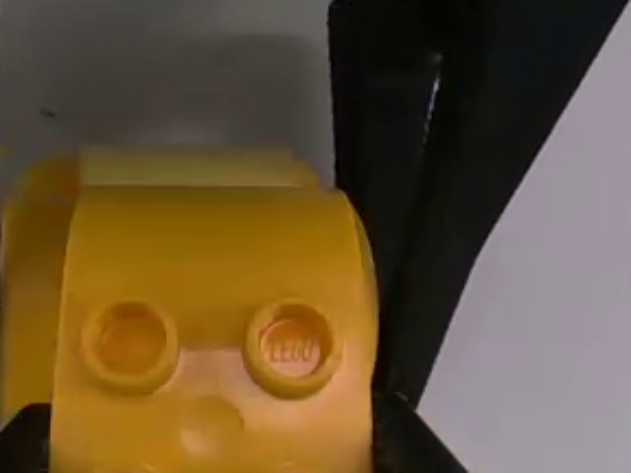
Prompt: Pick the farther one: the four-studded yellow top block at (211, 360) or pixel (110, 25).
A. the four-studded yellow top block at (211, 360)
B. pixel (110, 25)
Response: B. pixel (110, 25)

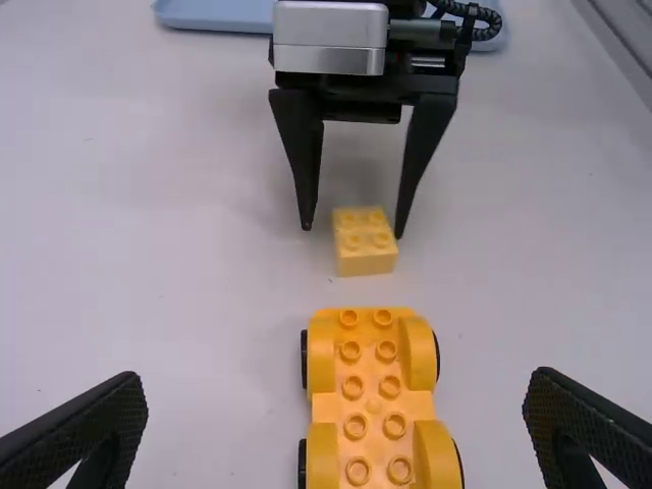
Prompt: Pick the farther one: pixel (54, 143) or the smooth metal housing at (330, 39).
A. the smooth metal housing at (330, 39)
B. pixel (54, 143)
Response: B. pixel (54, 143)

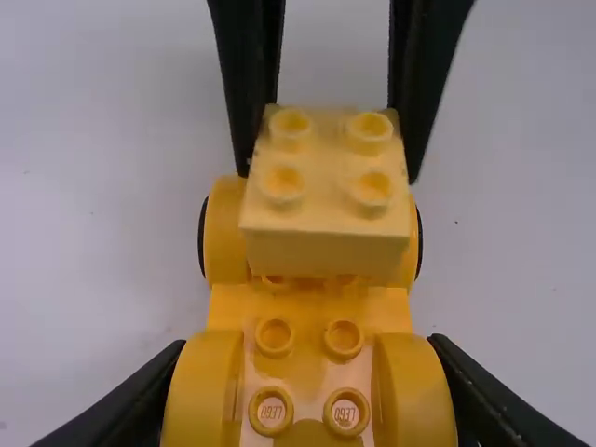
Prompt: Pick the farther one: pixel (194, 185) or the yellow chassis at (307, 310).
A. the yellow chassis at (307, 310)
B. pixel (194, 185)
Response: B. pixel (194, 185)

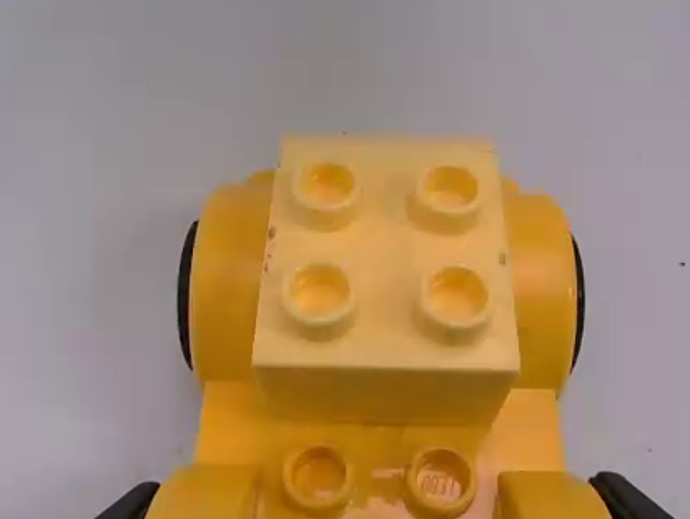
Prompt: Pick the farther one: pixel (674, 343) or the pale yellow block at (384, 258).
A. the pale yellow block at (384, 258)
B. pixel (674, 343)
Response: B. pixel (674, 343)

